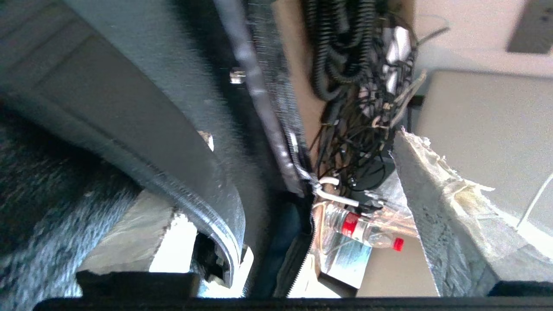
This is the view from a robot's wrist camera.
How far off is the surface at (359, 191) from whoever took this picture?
678 millimeters
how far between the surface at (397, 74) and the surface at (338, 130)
218 millimeters
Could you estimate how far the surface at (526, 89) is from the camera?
709 millimeters
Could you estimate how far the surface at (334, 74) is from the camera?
509 millimeters
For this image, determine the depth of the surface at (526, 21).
617 millimeters
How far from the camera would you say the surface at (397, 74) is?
689 millimeters
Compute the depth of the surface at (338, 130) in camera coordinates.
640 millimeters
